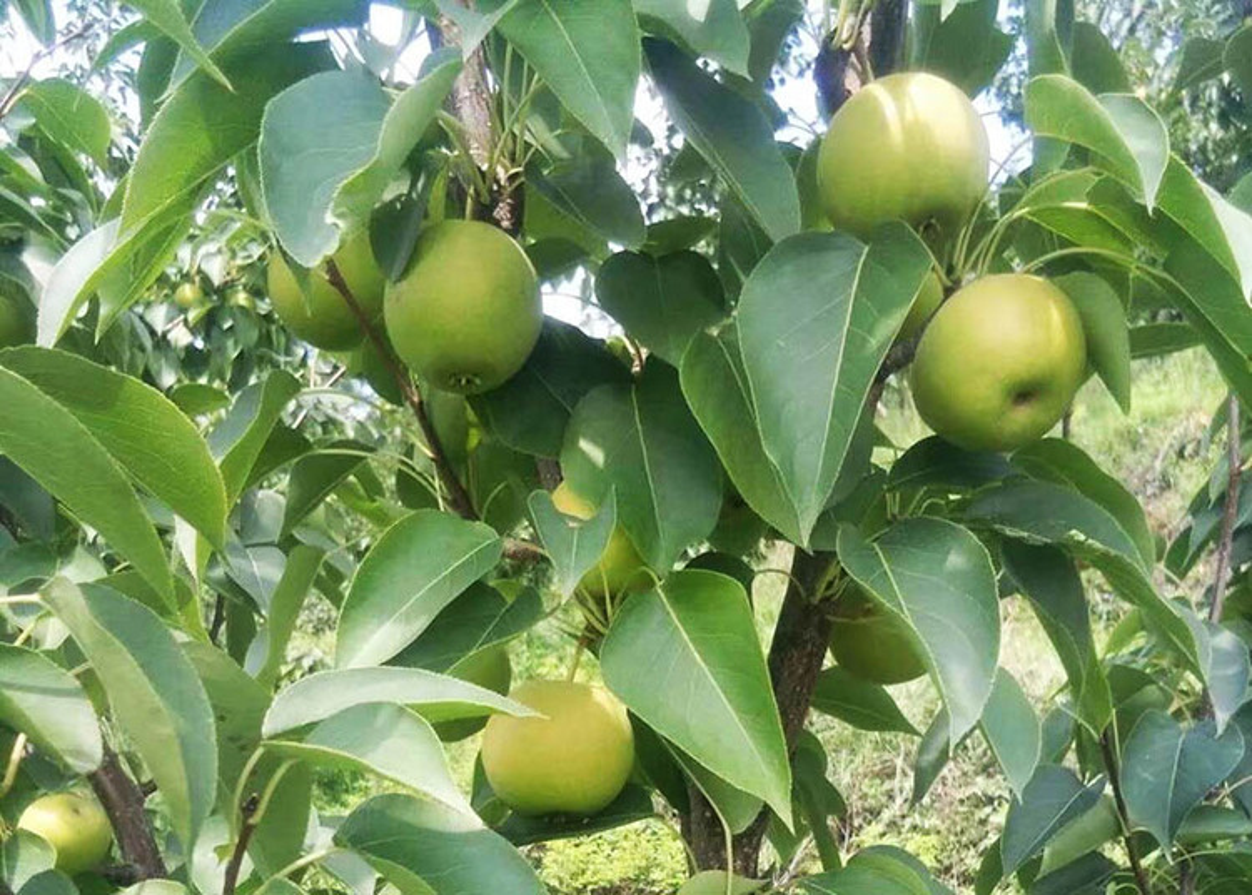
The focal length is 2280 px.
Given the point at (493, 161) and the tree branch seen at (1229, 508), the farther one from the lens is the tree branch seen at (1229, 508).
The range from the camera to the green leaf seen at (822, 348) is 84.1 centimeters.
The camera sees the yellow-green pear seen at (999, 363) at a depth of 87.9 centimeters.
